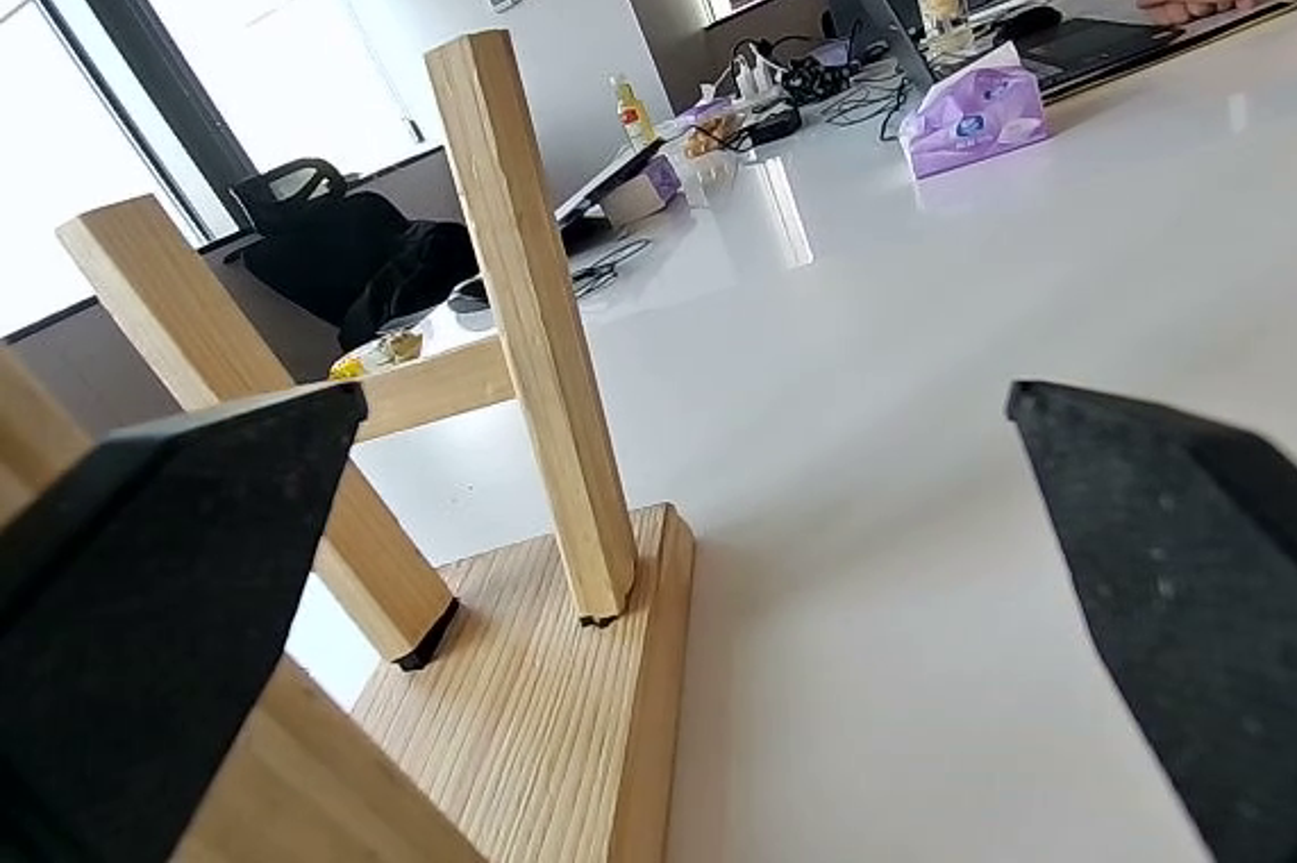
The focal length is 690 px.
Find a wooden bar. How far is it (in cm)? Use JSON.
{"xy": [496, 169], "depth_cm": 21.3}
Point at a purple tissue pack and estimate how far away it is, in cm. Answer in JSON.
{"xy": [977, 114], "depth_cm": 63.5}
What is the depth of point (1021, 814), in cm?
17.5
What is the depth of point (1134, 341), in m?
0.32
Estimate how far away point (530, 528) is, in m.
0.39
